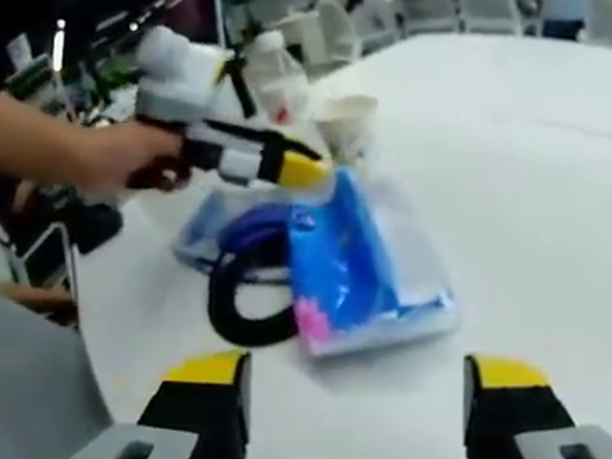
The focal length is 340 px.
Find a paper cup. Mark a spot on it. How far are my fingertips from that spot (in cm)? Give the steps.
Where the fingertips would meet: at (378, 344), depth ≈ 12.8 cm
Paper cup: at (344, 120), depth ≈ 33.2 cm
Ahead = object depth - fingertip depth = 33.2 - 12.8 = 20.4 cm
Right of the fingertips ≈ -1.7 cm
Down from the fingertips ≈ -14.1 cm
Distance = √(ahead² + right² + down²) = √(20.4² + (-1.7)² + (-14.1)²) = 24.9 cm
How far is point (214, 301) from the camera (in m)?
0.269
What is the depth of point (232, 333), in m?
0.243
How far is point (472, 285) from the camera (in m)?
0.235
